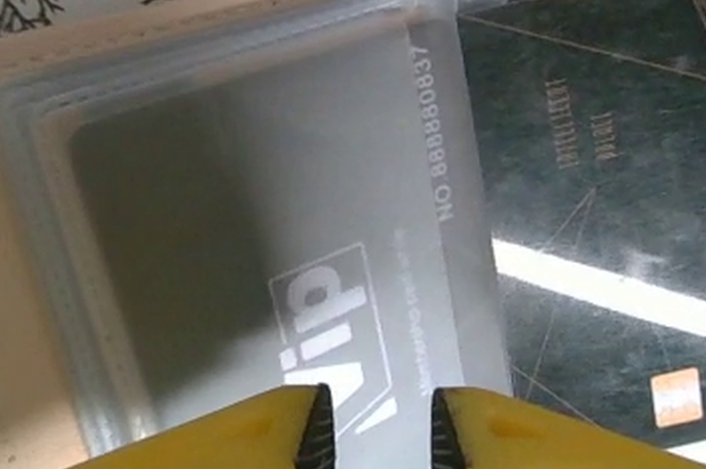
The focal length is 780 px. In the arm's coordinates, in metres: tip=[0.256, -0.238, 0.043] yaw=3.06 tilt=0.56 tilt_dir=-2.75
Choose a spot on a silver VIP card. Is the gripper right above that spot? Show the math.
Silver VIP card: pixel (261, 235)
Where the gripper would land: (313, 354)
Error right in the image ≈ -0.007 m
Error up in the image ≈ 0.019 m
Image right, in the arm's axes = (cos(yaw), sin(yaw)) = (cos(3.06), sin(3.06)) = (-0.997, 0.082)
Image up, in the arm's axes = (-sin(yaw), cos(yaw)) = (-0.082, -0.997)
Move = error right × image right + error up × image up = -0.007 × (-0.997, 0.082) + 0.019 × (-0.082, -0.997) = (0.005, -0.020) m
Goal = tip + move = (0.256, -0.238) + (0.005, -0.020) = (0.261, -0.258) m
Distance to move = √(0.005² + (-0.020)²) = 0.021 m
Lined up (within 0.02 m)? 0.021 ≥ 0.02, so no
